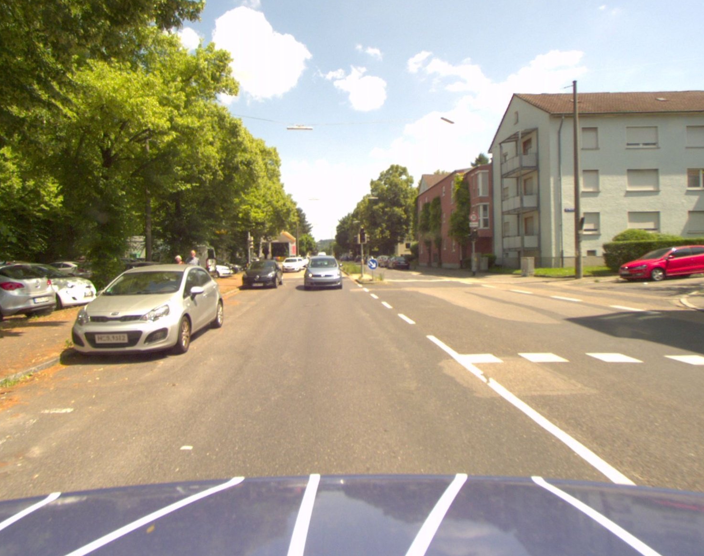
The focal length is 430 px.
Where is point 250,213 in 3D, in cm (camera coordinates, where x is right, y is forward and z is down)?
(-734, 3015, -462)

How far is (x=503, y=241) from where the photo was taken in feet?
109

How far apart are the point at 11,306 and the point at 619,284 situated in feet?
72.5

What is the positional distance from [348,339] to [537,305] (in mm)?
7572

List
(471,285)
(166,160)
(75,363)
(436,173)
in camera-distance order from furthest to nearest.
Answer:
(436,173)
(471,285)
(166,160)
(75,363)

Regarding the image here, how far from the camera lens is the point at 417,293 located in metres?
17.5

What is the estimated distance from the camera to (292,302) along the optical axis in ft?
50.8

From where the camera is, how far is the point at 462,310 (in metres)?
12.4

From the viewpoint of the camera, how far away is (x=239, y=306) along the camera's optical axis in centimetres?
1451

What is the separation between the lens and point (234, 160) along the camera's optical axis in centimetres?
2289

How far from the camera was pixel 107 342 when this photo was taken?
6042mm

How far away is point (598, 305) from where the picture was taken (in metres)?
13.7

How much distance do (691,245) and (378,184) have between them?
5532cm

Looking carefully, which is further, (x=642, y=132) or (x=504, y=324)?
(x=642, y=132)

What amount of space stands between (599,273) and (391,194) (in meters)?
49.1

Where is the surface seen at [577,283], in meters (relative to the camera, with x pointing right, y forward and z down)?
(10.80, 22.06, 0.22)

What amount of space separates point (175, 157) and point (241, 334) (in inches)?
436

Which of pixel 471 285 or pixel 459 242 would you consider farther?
pixel 459 242

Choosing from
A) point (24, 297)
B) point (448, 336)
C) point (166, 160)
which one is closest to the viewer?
point (448, 336)

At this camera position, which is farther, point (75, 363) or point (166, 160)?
point (166, 160)

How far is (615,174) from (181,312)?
30.4 metres

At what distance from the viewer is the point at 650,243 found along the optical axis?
2303cm

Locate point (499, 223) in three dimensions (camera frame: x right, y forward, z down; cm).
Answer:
(1202, 3709, -464)
